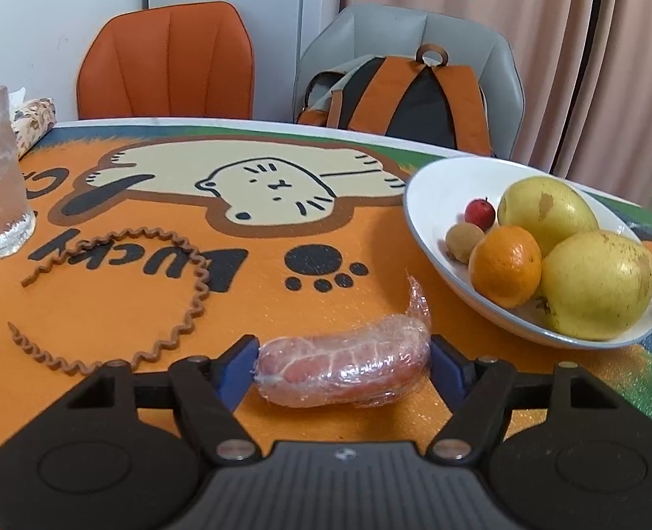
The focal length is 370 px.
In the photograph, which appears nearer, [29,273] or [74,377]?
[74,377]

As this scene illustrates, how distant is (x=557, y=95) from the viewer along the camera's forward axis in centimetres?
114.5

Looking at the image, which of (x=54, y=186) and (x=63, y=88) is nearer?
(x=54, y=186)

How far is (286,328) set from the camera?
19.7 centimetres

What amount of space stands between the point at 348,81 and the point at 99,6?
728 millimetres

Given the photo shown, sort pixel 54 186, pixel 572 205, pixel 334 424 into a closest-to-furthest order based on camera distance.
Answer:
pixel 334 424 < pixel 572 205 < pixel 54 186

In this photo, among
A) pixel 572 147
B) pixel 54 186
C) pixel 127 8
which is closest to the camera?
pixel 54 186

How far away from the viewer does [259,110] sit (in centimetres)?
97.1

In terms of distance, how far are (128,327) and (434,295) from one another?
183mm

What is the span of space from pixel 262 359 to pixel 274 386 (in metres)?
0.011

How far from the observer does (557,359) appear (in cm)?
18.4

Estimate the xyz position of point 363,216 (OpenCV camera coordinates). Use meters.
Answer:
(0.029, -0.037, 0.281)

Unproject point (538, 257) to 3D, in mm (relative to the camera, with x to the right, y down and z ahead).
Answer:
(109, -3, 166)

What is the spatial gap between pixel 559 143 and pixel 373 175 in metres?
1.414

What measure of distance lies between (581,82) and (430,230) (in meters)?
1.470

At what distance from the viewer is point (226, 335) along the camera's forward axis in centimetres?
19.0

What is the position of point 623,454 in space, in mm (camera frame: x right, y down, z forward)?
(55, 37, 45)

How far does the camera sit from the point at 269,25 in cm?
82.7

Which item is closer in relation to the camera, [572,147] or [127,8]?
[127,8]

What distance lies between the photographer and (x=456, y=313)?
21.0 cm

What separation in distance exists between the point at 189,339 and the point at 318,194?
0.541 ft

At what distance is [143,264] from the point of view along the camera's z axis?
226 mm

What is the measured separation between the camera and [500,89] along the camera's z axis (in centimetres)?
59.9
